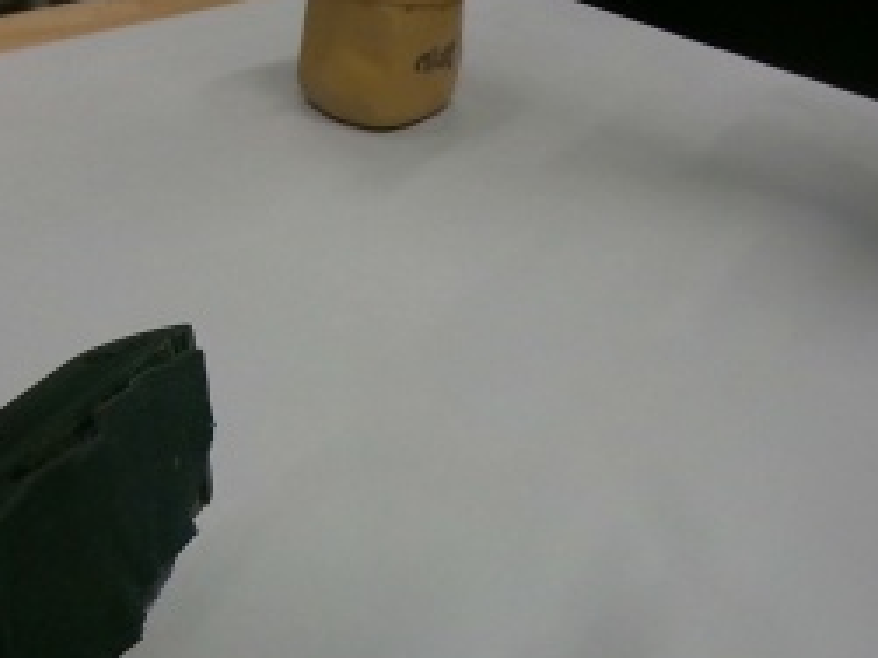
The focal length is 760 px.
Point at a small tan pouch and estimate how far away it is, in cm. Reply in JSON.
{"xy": [383, 29], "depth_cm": 34.4}
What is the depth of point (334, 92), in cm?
36.4
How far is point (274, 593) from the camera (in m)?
0.179
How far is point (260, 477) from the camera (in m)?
0.204
